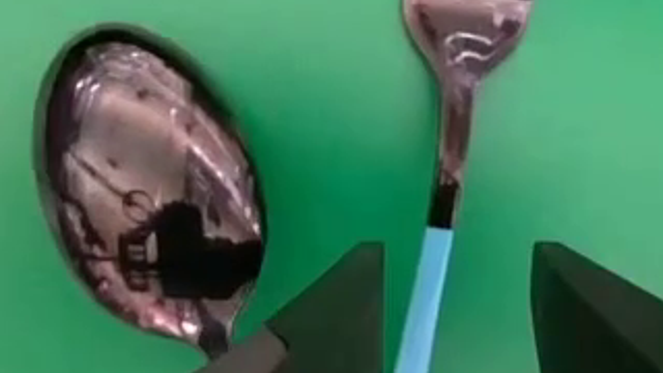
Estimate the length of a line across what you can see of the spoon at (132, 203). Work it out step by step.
True size ≈ 3.2 cm
Endpoints: (58, 239), (245, 151)
Size in the image = √((245 − 58)² + (239 − 151)²) = 207 px
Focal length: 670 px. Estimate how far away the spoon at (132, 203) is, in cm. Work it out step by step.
Distance from the camera = focal length × true size / size in the image = 670 × 3.2 / 207 = 10.4 cm
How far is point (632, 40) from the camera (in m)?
0.137
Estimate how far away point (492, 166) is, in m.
0.131
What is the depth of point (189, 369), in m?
0.123
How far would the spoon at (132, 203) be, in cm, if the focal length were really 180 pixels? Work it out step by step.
Distance from the camera = focal length × true size / size in the image = 180 × 3.2 / 207 = 2.8 cm
